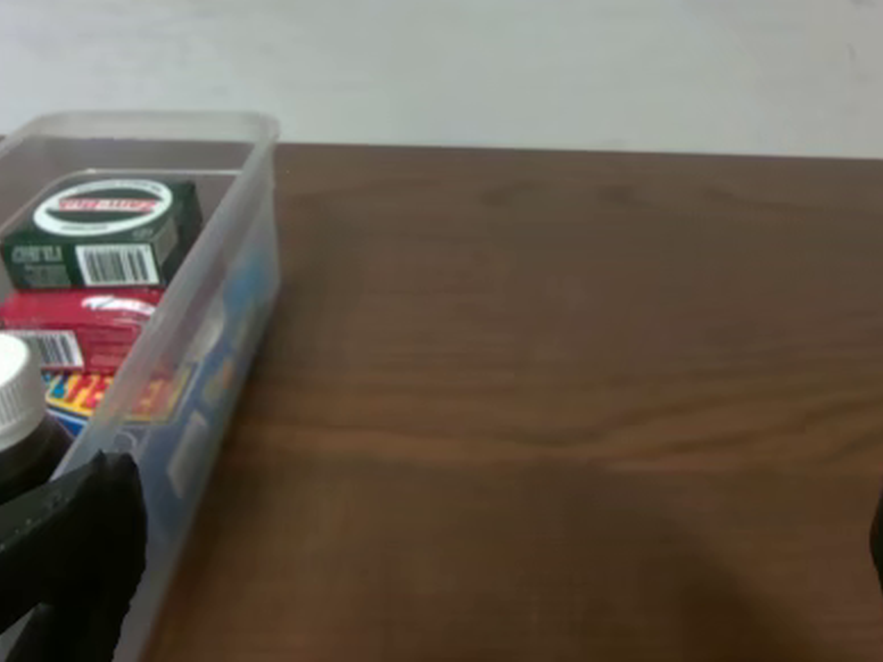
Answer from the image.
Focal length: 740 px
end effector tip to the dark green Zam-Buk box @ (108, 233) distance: 0.272 m
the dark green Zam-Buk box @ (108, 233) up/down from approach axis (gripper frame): 0.050 m down
